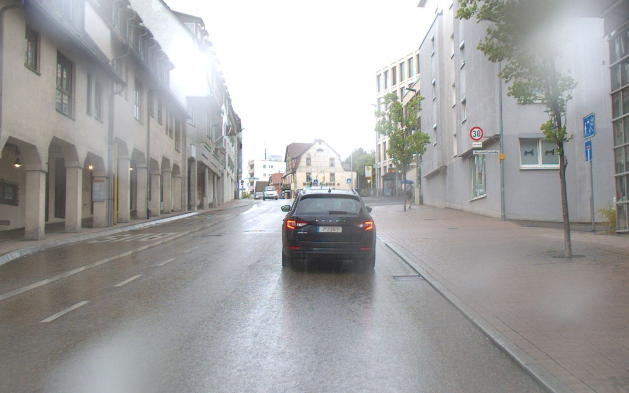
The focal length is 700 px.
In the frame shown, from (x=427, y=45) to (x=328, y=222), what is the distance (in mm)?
36333

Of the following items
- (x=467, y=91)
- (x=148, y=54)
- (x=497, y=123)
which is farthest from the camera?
(x=148, y=54)

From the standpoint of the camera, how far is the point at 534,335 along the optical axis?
7.04 meters

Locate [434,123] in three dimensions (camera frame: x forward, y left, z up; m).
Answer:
(44.19, -7.62, 4.46)

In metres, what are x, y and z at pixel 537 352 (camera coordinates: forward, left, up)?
(6.42, -2.06, -1.38)

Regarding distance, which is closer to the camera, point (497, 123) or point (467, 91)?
point (497, 123)

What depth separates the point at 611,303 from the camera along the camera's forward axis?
8.54 meters

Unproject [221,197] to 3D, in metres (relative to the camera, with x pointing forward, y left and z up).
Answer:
(61.81, 8.14, -0.11)

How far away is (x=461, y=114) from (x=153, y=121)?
1641 centimetres

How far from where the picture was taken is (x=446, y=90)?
4153cm

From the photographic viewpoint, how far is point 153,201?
3961 cm

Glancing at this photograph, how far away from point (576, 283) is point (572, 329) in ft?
10.6

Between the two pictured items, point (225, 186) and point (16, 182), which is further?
point (225, 186)

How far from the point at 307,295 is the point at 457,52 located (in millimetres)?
29301

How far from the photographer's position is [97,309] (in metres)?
9.14

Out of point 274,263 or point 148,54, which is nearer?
point 274,263

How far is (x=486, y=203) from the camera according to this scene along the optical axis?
32505mm

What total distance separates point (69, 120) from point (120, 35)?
25.1 ft

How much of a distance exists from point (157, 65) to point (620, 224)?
100 feet

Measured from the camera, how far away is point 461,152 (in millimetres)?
36404

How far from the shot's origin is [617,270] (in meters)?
11.3

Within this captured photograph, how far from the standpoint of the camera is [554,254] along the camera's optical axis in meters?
14.1

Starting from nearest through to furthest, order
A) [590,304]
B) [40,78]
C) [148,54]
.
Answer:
[590,304], [40,78], [148,54]
